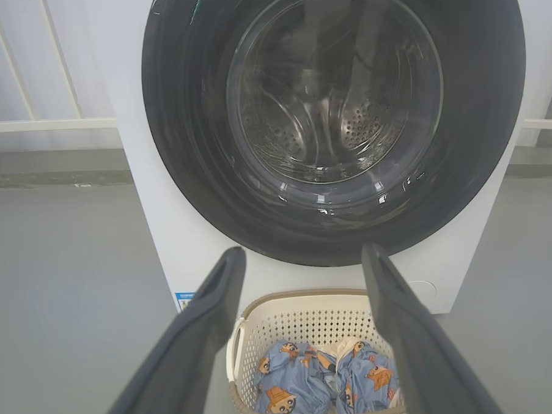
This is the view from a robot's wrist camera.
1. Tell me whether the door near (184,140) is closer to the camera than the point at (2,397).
yes
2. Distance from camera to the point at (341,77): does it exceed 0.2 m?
yes
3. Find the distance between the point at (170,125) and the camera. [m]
around 0.399 m
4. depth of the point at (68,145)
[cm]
around 129.8 cm
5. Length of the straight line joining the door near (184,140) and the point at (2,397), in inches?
around 23.1 in
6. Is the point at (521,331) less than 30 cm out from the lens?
no
